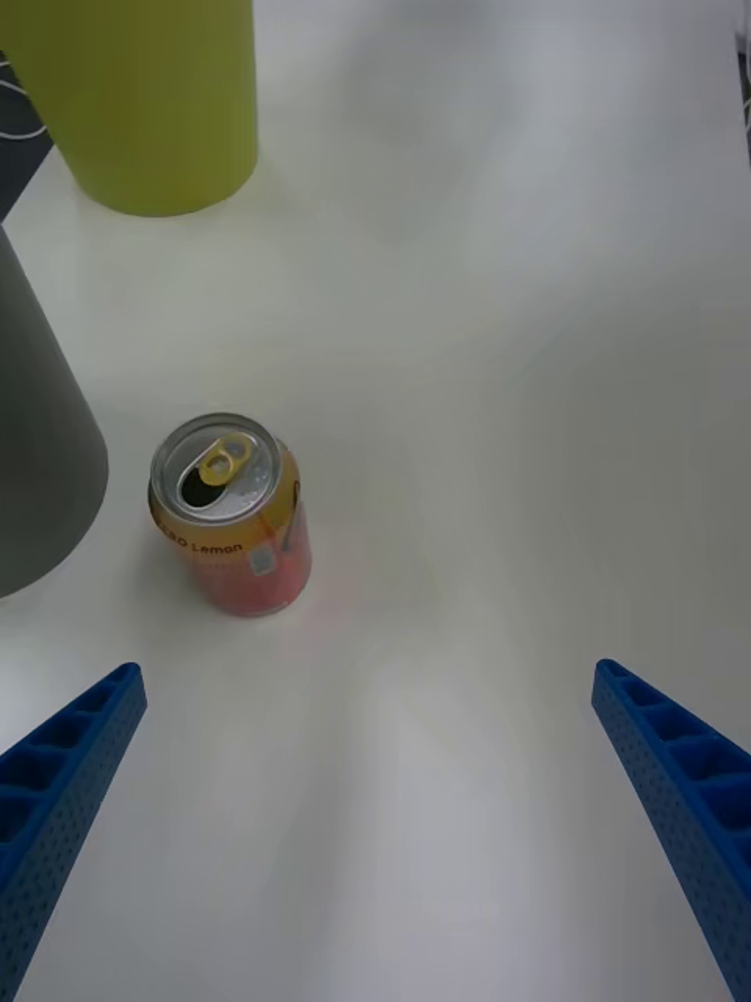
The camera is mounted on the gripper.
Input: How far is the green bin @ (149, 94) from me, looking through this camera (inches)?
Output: ~15.9 inches
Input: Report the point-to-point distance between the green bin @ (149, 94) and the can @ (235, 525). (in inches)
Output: ~13.1 inches
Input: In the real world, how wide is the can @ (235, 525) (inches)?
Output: ~2.4 inches
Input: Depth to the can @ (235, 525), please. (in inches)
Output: ~9.7 inches
